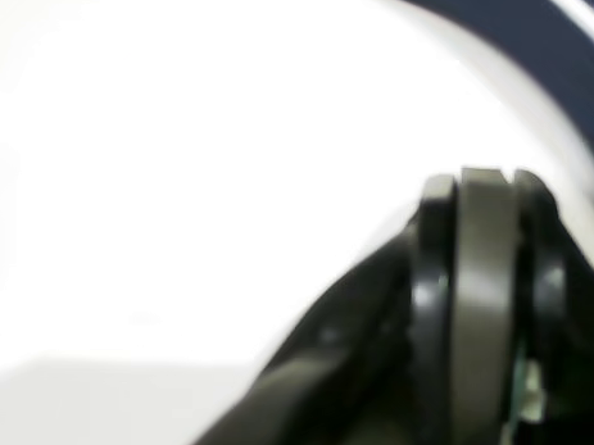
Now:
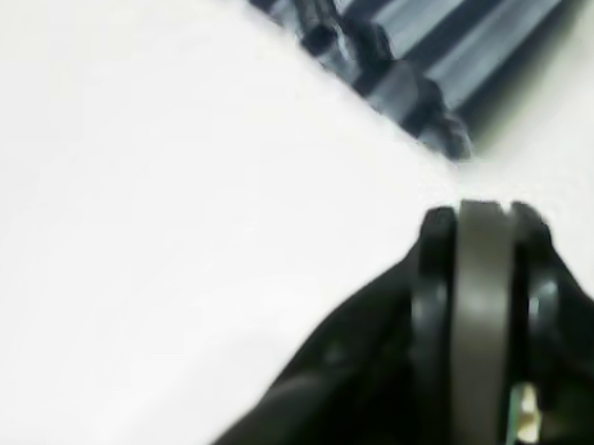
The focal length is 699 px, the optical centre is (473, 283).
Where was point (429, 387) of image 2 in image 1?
on the gripper
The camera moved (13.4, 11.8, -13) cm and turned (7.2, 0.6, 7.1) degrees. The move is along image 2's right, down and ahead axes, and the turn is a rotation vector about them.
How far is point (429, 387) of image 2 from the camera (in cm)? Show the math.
In image 1: it moves with the camera, so can't triangulate
Depth ≈ 9.6 cm
